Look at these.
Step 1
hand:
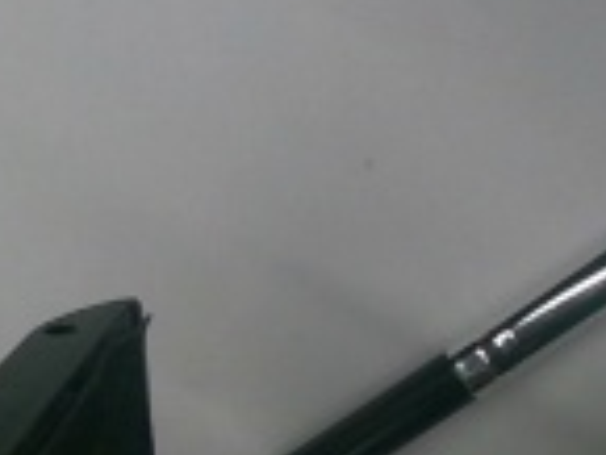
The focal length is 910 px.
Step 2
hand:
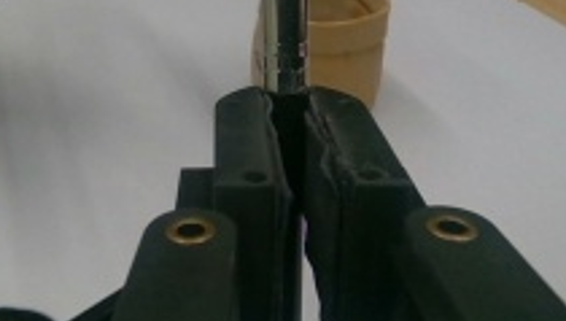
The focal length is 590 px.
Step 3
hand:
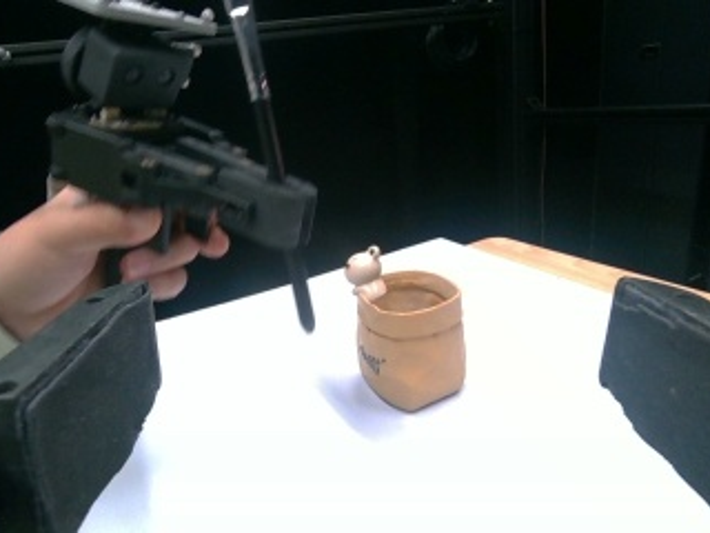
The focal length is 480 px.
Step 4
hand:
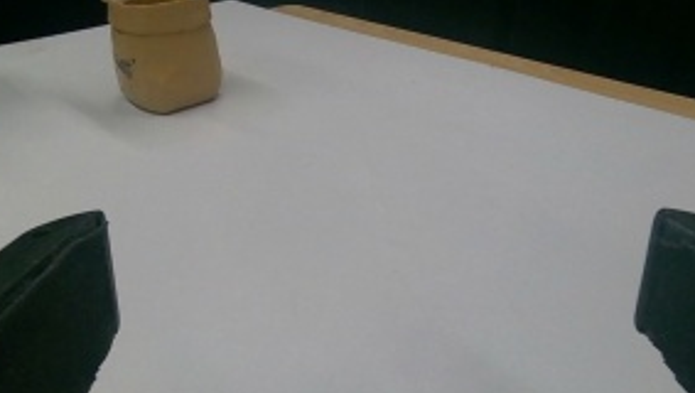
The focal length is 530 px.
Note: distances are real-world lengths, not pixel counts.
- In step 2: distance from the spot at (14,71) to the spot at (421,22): 12.0 in
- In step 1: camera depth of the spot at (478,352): 4.5 in
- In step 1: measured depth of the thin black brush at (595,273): 4.5 in
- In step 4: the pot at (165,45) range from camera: 14.0 in
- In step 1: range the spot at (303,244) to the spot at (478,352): 1.1 in
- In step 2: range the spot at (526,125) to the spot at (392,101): 3.2 in
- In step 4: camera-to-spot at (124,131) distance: 14.0 in
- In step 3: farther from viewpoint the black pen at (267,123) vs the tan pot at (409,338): the tan pot
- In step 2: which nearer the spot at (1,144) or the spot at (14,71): the spot at (1,144)
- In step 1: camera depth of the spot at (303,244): 4.7 in
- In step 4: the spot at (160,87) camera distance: 14.4 in
